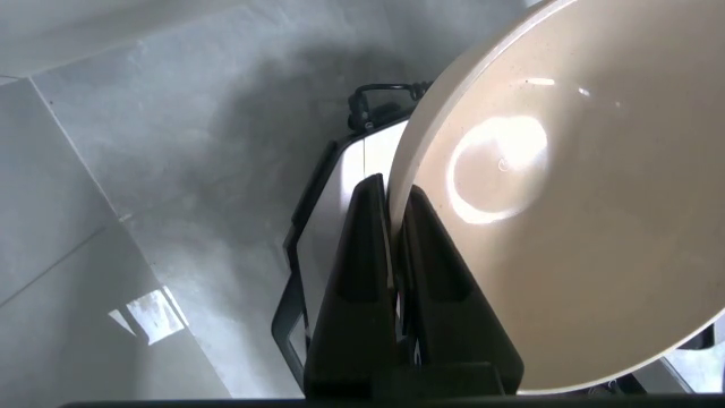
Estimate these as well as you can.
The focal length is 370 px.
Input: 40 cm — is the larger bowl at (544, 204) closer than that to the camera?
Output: yep
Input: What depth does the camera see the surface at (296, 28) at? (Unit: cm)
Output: 63.1 cm
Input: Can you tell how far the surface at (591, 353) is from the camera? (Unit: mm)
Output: 154 mm
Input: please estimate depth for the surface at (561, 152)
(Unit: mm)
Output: 171 mm
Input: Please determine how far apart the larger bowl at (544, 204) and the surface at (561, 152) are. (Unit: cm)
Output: 2.6 cm
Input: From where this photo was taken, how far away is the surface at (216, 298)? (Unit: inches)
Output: 28.3 in
